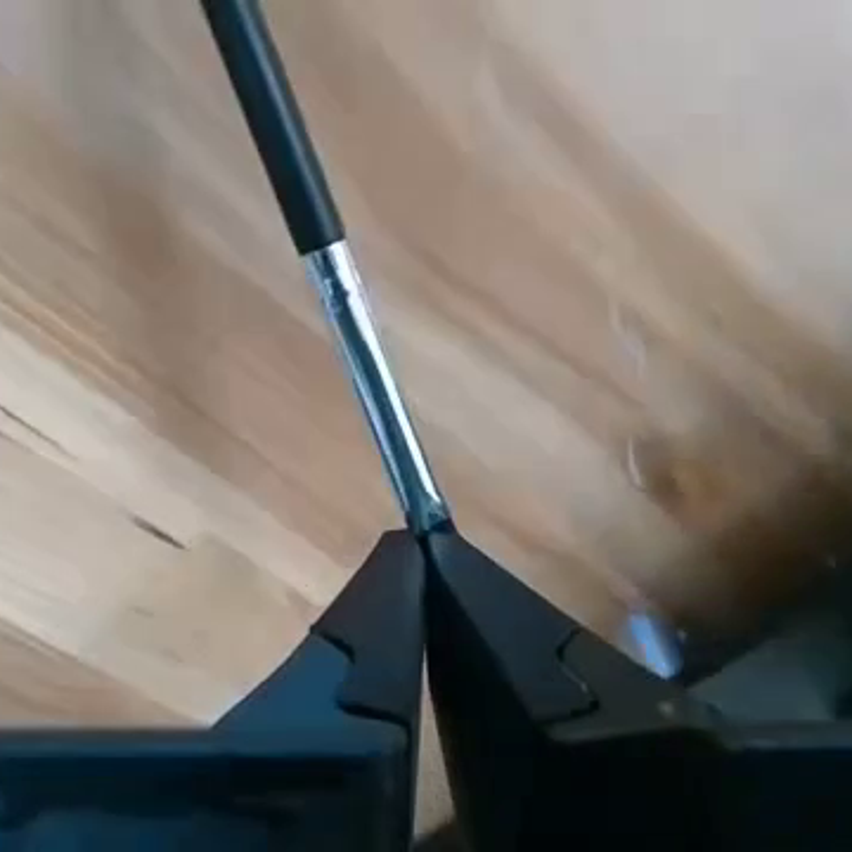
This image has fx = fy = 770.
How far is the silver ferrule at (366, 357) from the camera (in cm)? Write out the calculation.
Real size: about 4.0 cm
Opposite edges: (323, 249), (434, 526)
Apparent size = sqrt((434 - 323)^2 + (526 - 249)^2) = 298 px
Distance = focal length * real size / apparent size = 770 * 4.0 / 298 = 10.3 cm
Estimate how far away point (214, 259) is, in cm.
11.6
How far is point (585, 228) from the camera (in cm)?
11.7
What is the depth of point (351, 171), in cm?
11.0
